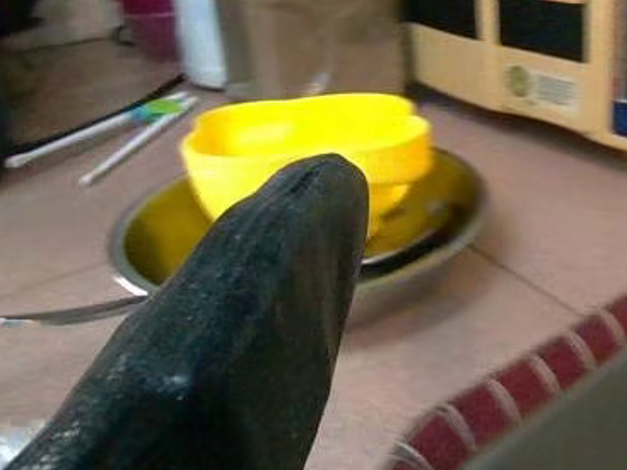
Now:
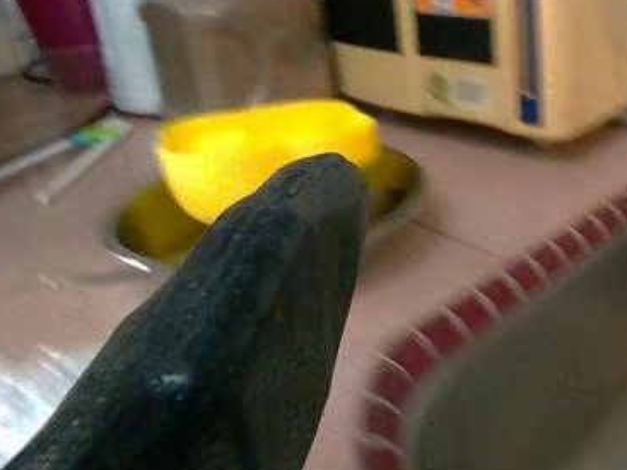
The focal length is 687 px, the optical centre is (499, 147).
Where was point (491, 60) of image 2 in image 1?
[581, 54]
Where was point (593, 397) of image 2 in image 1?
out of view
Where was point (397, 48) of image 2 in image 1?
[476, 34]
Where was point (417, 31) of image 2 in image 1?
[499, 15]
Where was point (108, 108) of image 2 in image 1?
[177, 79]
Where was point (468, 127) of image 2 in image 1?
[552, 128]
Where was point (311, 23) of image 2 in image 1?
out of view
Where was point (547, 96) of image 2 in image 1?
out of view
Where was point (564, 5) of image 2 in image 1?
out of view
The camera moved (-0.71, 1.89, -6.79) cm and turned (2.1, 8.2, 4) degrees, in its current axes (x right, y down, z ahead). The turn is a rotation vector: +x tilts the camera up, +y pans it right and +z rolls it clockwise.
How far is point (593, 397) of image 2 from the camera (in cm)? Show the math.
In image 1: out of view, so can't triangulate
Depth: about 39.1 cm
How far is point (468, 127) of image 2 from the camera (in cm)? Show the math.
In image 1: (552, 128)
Lens distortion: small
Corrected for the turn = (552, 128) rotated by (-2.1, -8.2, -4) degrees = (453, 153)
Parallax in y = 153 - 127 = 26 px
Pixels from centre = 153 - 147 = 6 px
Depth = (focal length * move down - pixels from centre * move ahead) / parallax = (687 * 1.89 - 6 * (-6.79)) / 26 = (1298.43 - (-40.74)) / 26 = 1339.17 / 26 = 51.5 cm
